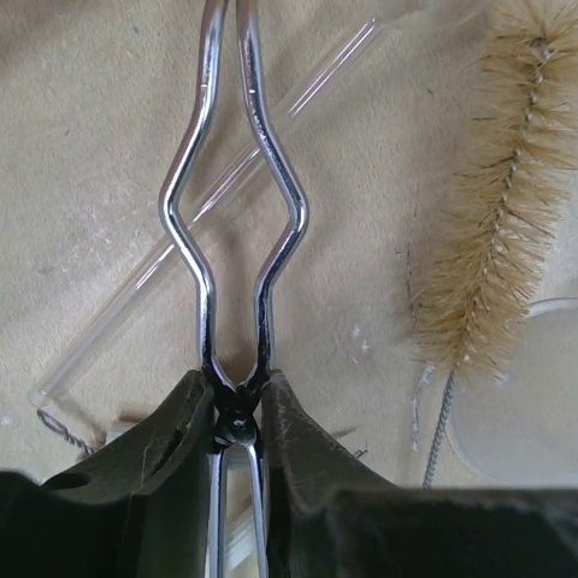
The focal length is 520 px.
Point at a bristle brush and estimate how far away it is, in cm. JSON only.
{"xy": [544, 71], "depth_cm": 12.5}
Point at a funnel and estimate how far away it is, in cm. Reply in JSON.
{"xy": [558, 426], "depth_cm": 15.6}
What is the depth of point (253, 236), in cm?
14.0
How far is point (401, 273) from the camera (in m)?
0.14
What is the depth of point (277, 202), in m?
0.14
